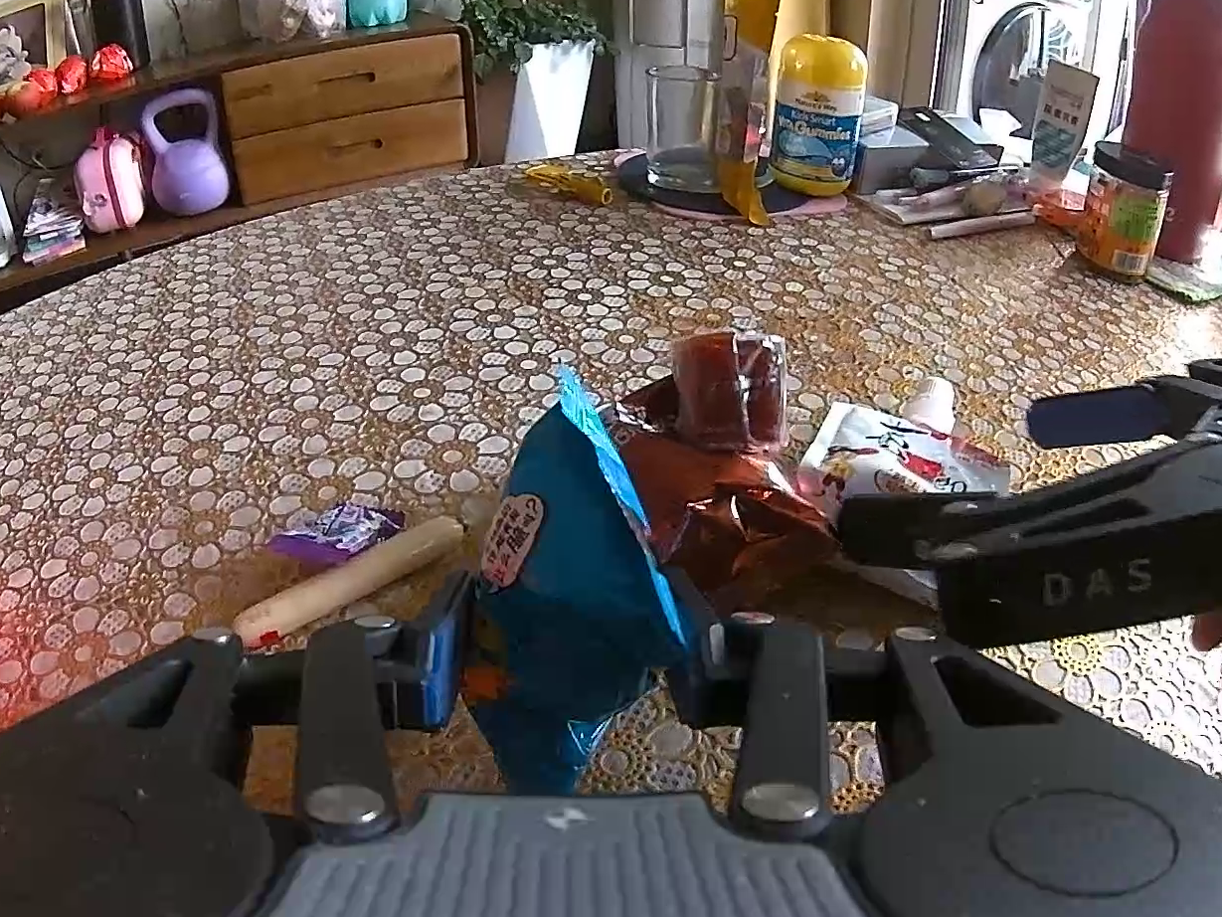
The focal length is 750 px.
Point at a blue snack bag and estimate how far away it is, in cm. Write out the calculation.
Pixel: (574, 617)
Opposite edges: (481, 570), (674, 600)
Span in the image = √((674 − 481)² + (600 − 570)²) = 195 px
Actual span ≈ 3.3 cm
Depth = focal length × actual span / span in the image = 750 × 3.3 / 195 = 12.7 cm
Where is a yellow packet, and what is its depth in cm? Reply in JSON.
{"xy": [751, 7], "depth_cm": 38.4}
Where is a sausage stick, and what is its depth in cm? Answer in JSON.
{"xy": [420, 545], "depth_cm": 22.5}
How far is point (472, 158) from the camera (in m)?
1.534
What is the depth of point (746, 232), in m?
0.437
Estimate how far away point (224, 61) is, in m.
1.242
